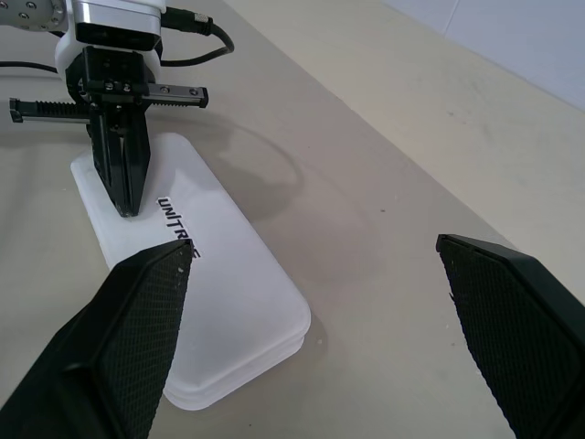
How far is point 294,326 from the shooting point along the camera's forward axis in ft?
0.676

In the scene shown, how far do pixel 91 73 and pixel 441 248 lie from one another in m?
0.234

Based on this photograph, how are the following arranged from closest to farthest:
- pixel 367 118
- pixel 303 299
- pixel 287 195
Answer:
pixel 303 299 → pixel 287 195 → pixel 367 118

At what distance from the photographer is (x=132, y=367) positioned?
64 mm

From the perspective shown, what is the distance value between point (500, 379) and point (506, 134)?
0.488m

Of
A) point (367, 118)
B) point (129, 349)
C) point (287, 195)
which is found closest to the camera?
point (129, 349)

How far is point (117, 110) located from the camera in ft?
0.803

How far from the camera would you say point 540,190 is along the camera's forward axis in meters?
0.394

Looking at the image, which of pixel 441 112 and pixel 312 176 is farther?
pixel 441 112

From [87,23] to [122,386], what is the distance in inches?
9.11

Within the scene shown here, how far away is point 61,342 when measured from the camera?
0.058 m

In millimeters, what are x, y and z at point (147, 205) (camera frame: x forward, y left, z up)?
(251, 98, 10)

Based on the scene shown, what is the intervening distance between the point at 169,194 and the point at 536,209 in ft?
1.180

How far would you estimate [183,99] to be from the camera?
281mm

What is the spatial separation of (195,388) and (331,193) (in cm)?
20.0

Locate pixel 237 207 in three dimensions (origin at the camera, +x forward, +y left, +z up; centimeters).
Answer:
(26.5, 3.7, 0.9)

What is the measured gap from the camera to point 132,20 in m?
0.226

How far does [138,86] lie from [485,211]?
1.073 feet

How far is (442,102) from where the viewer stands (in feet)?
1.655

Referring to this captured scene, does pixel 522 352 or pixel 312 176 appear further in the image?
pixel 312 176

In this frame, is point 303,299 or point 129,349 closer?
point 129,349

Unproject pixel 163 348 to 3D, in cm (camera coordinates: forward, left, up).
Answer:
(7.8, 2.7, -2.8)

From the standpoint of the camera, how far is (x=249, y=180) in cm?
31.4
